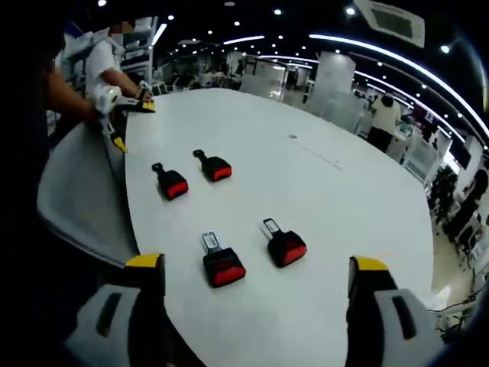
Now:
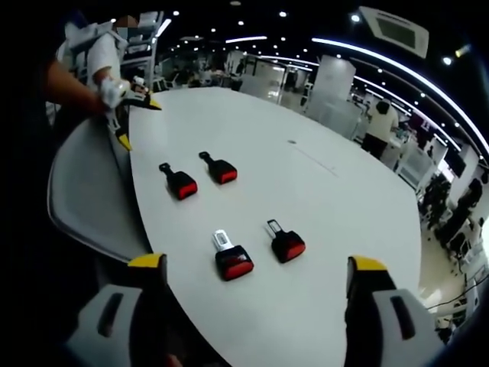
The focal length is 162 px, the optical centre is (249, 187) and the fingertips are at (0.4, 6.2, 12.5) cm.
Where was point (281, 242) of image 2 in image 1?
[278, 244]
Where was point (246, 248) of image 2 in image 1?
[237, 251]
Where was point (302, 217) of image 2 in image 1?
[302, 216]
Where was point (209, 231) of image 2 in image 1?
[199, 232]
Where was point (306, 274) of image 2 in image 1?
[305, 278]
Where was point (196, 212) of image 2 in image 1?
[187, 212]
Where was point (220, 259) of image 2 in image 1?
[208, 264]
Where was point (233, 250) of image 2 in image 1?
[223, 253]
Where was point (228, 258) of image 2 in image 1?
[217, 262]
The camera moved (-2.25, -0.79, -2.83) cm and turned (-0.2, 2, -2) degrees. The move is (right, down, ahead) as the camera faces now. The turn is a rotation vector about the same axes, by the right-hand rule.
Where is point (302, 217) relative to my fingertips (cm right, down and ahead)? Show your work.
Same point in image 1: (302, 216)
Lens distortion: small
Without the rotation = (302, 216) rotated by (0.2, -2, 2) degrees = (295, 217)
Parallax in x = 295 - 302 = -7 px, too small to triangulate
Depth by eye ≈ 34.5 cm
Right of the camera ≈ 12.1 cm
Down from the camera ≈ 6.8 cm
From the fingertips = (right, down, depth) - fingertips = (12.1, 6.8, 34.5) - (0.4, 6.2, 12.5) = (11.7, 0.6, 22.0) cm
Is that point where the fingertips would close? no
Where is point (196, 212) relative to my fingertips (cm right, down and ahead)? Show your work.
Same point in image 1: (187, 212)
Lens distortion: too large to triangulate
Depth by eye ≈ 30.9 cm
Right of the camera ≈ -10.5 cm
Down from the camera ≈ 5.0 cm
From the fingertips = (right, down, depth) - fingertips = (-10.5, 5.0, 30.9) - (0.4, 6.2, 12.5) = (-10.9, -1.2, 18.4) cm
Is that point where the fingertips would close? no
